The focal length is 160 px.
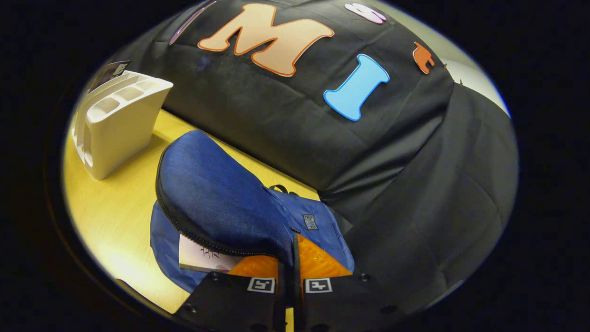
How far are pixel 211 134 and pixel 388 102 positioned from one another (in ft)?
2.267

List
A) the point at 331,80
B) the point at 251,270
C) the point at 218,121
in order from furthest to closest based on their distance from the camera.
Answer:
the point at 218,121, the point at 331,80, the point at 251,270

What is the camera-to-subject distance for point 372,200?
688 mm

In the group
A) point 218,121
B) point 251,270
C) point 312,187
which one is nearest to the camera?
point 251,270

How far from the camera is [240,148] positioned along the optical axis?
21.17 inches

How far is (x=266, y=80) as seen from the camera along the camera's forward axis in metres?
0.412

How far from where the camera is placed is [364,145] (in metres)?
0.545

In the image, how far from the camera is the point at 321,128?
50.5 centimetres

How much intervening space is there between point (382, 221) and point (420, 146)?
0.469 m

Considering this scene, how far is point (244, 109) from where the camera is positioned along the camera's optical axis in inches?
18.07

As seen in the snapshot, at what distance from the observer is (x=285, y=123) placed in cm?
49.4

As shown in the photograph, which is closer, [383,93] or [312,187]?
[383,93]

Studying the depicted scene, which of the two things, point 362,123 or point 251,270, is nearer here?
point 251,270

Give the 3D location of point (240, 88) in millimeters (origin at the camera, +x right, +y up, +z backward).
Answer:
(-175, 291, -418)

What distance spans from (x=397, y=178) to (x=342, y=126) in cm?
43.9

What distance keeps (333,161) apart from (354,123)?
7.26 inches

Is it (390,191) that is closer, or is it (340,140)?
(340,140)

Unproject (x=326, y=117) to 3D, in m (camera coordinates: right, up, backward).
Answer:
(0.108, 0.186, -0.486)

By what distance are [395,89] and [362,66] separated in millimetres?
177

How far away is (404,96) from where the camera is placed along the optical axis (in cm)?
45.6

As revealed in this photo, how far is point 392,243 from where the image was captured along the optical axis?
0.525m

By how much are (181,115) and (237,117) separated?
9.81 inches

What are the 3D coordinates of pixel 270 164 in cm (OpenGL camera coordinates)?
(-9.3, 0.5, -58.0)
